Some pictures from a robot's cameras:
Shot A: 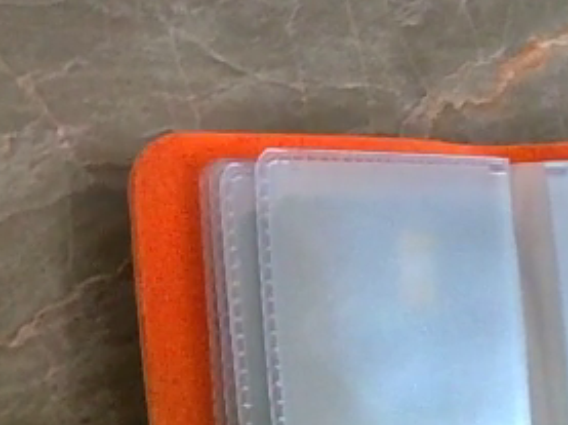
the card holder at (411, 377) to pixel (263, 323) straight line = 26mm.
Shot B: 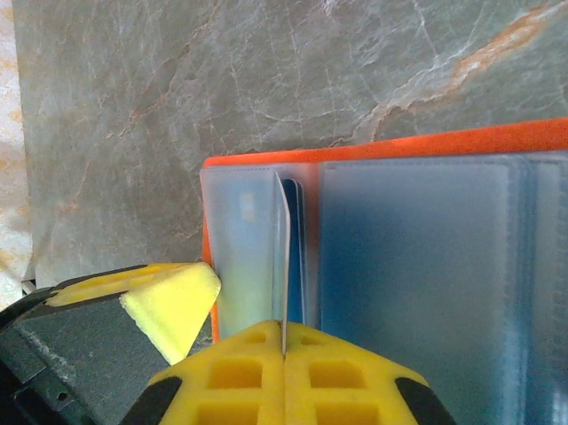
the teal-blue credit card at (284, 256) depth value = 118mm.
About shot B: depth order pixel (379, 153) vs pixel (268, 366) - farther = Pixel (379, 153).
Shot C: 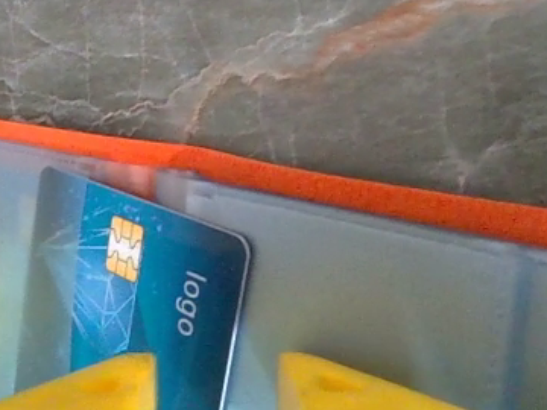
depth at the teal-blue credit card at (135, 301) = 110mm.
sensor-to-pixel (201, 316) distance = 105mm.
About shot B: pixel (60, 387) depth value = 123mm.
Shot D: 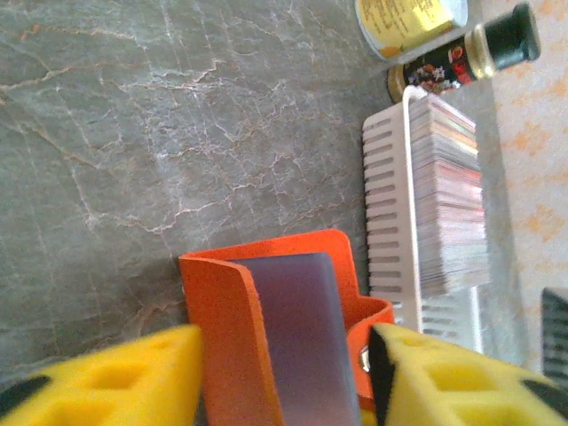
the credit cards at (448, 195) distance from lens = 226mm.
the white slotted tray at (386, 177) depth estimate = 241mm.
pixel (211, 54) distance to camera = 175mm.
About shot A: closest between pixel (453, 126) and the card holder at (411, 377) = The card holder at (411, 377).
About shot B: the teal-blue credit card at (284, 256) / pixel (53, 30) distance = 340mm.
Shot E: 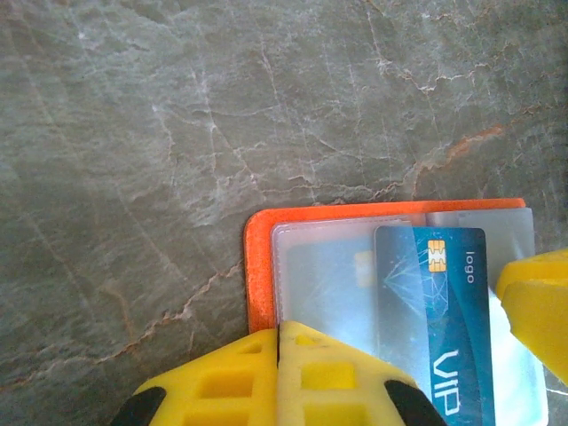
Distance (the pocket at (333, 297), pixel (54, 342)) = 71mm.
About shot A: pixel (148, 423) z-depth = 107mm.
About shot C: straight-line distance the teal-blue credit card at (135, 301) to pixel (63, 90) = 50mm.
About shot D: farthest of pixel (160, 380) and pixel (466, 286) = Pixel (466, 286).
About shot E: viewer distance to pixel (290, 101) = 105mm.
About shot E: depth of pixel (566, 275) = 122mm.
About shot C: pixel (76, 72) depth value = 123mm.
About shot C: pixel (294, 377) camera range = 83mm.
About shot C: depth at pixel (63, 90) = 126mm.
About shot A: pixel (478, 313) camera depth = 126mm.
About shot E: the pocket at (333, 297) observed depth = 105mm.
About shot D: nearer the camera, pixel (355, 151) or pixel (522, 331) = Pixel (355, 151).
